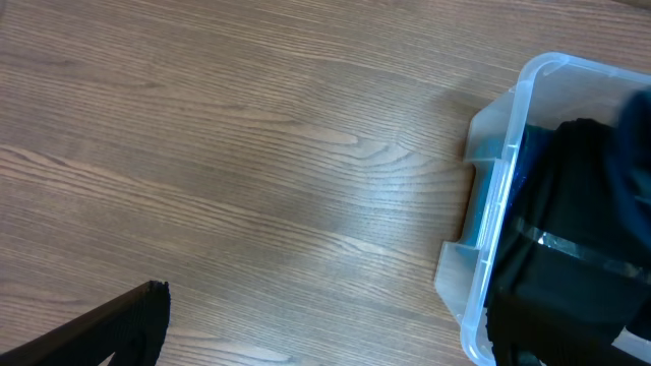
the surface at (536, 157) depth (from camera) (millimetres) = 363
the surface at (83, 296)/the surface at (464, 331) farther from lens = surface at (83, 296)
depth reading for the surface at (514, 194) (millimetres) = 363
